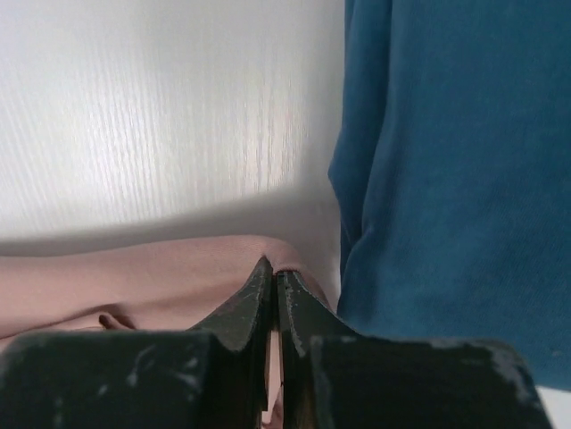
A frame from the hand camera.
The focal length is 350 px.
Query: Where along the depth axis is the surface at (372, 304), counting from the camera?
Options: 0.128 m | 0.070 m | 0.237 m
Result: 0.128 m
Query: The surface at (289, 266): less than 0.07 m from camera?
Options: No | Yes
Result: No
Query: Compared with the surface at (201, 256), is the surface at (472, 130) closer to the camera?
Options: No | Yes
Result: Yes
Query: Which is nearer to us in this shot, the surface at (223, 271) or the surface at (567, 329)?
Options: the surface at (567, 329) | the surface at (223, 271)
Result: the surface at (567, 329)
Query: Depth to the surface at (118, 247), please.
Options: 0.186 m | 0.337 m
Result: 0.186 m
